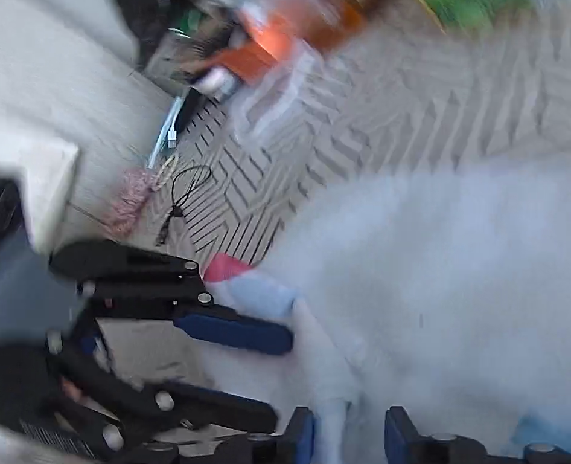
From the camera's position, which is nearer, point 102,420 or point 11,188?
point 102,420

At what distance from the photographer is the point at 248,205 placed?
1.221ft

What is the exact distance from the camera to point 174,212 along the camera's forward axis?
1.619 ft

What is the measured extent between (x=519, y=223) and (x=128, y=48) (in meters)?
1.093

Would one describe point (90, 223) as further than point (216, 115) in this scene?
Yes

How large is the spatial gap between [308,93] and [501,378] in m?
0.322

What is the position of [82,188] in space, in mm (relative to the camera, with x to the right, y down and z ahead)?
(-500, -123, 1033)

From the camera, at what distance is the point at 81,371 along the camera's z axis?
0.177m

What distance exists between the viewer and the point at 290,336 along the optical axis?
0.221m

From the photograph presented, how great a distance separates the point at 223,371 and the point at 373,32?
0.327 meters

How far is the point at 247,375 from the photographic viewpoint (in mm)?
235

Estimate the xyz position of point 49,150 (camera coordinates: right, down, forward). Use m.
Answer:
(-0.529, -0.199, 0.904)

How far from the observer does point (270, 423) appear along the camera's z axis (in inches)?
7.27

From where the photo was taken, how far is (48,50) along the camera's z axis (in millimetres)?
970

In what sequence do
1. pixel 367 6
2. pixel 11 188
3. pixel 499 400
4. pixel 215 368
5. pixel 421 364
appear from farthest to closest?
1. pixel 367 6
2. pixel 215 368
3. pixel 11 188
4. pixel 421 364
5. pixel 499 400

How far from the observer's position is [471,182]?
8.57 inches

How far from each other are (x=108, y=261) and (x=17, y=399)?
10.2cm

